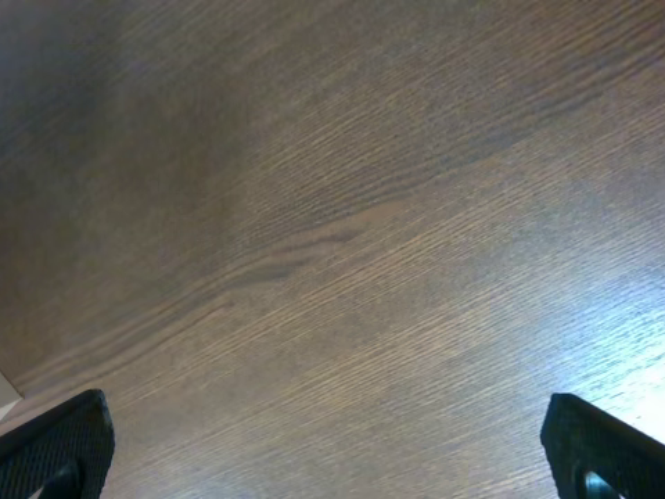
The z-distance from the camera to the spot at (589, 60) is 0.26 meters.
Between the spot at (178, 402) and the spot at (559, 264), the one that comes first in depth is the spot at (559, 264).
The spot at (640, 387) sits 0.27 meters from the camera.
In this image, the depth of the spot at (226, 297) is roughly 0.31 meters.
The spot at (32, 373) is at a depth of 0.34 meters.
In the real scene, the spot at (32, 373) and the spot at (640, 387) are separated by 0.42 meters, point to point.
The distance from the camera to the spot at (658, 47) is 0.26 meters.
